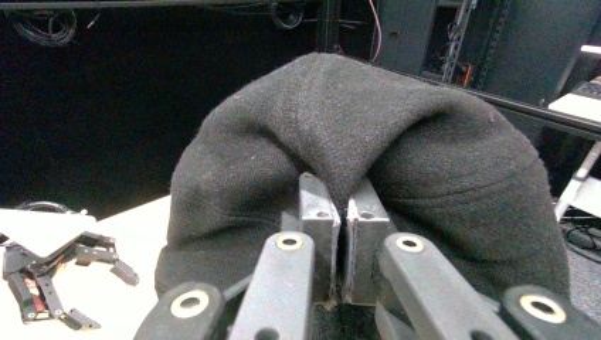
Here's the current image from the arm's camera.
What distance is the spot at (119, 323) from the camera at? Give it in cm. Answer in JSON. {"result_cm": 42.7}
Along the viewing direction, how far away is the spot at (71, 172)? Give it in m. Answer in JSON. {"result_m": 1.073}
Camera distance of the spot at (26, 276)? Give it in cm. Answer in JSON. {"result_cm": 34.2}
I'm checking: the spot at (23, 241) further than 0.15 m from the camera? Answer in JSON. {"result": true}
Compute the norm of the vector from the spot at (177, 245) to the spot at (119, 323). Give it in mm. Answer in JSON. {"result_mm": 393}
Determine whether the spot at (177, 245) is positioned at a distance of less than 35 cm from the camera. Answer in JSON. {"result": true}
